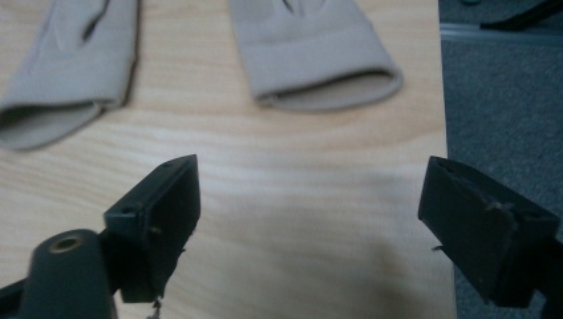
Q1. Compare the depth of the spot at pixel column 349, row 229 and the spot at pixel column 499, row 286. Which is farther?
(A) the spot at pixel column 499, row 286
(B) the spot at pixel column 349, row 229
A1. (B)

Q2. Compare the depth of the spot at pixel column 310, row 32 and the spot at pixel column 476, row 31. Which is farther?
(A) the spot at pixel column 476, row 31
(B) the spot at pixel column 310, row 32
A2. (A)

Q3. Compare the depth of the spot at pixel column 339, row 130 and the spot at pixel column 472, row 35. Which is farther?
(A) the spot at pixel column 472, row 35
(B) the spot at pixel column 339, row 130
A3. (A)

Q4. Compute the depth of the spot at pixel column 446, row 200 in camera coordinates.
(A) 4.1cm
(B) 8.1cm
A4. (B)

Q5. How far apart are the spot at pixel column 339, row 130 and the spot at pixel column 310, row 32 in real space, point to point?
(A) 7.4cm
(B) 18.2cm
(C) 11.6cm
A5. (A)

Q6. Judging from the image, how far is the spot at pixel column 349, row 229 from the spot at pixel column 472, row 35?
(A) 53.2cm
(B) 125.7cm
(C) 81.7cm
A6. (B)

